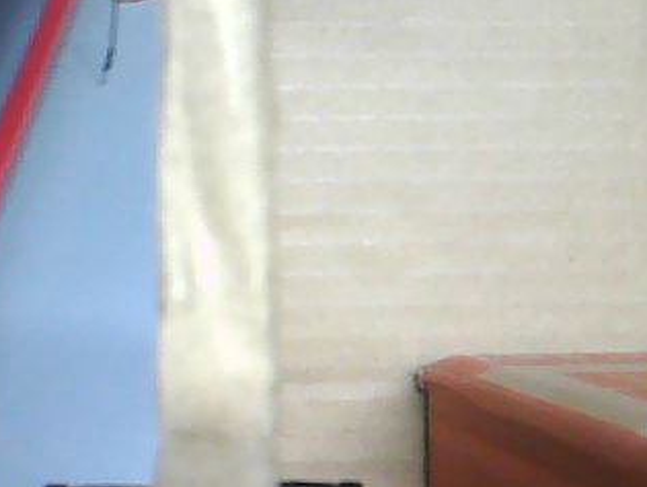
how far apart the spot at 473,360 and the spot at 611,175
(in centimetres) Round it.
7
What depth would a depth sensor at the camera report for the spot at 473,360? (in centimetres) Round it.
24
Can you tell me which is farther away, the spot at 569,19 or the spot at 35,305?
spot at 35,305
